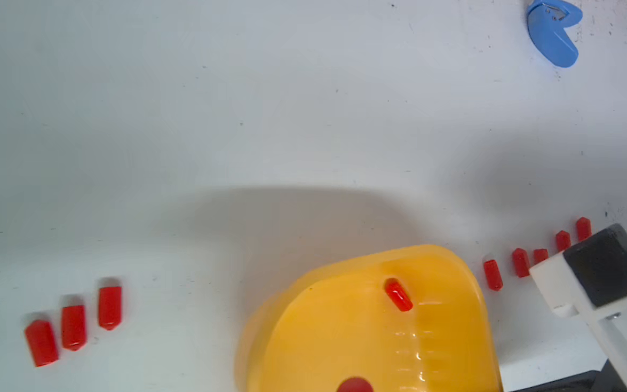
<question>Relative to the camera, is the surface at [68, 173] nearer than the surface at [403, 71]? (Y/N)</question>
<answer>Y</answer>
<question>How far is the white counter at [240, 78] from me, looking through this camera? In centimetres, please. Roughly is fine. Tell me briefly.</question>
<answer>The white counter at [240, 78] lies at roughly 28 cm from the camera.</answer>
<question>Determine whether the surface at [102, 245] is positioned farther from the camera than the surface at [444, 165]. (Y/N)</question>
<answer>N</answer>
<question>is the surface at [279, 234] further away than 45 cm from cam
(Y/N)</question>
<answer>N</answer>
